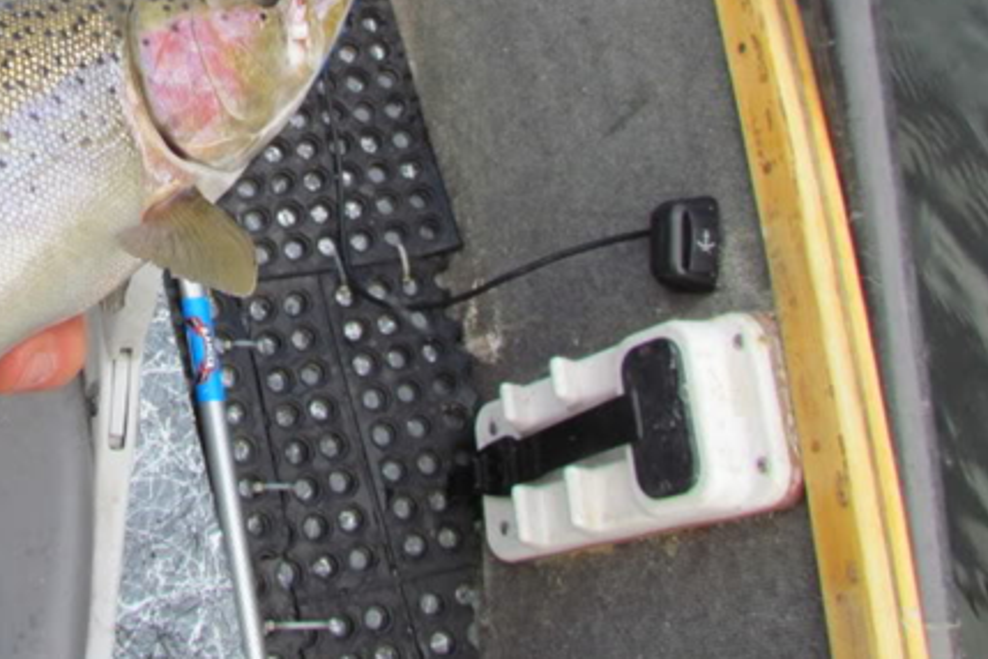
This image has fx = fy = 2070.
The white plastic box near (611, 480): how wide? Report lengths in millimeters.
About 100 millimeters.
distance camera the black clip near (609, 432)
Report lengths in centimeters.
109.8 centimeters, roughly.
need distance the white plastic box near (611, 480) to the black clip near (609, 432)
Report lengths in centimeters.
It's about 3.2 centimeters.
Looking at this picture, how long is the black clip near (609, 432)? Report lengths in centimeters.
It measures roughly 11.8 centimeters.
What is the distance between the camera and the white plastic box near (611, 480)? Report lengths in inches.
I'd estimate 43.9 inches.
